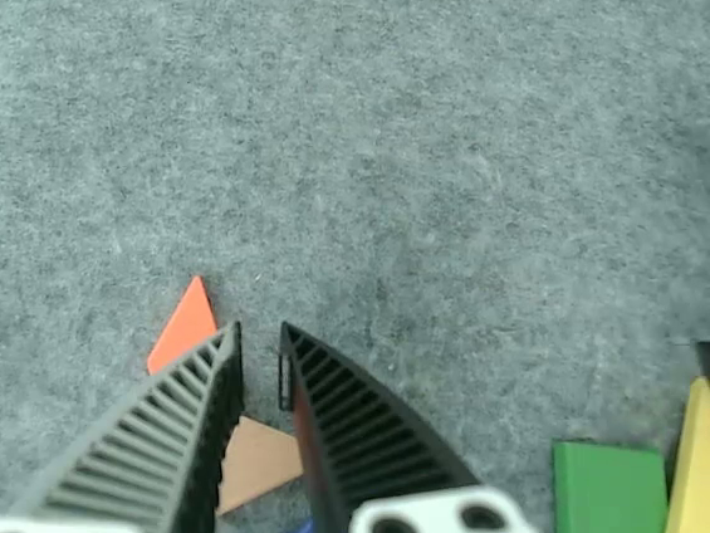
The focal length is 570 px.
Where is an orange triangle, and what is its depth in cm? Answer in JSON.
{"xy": [191, 322], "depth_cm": 18.9}
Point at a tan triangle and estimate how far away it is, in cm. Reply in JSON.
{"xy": [262, 460], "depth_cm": 17.6}
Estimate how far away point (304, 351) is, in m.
0.127
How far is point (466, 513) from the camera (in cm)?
7.7
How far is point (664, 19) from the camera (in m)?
0.292
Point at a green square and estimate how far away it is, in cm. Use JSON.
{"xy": [611, 488], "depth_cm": 18.9}
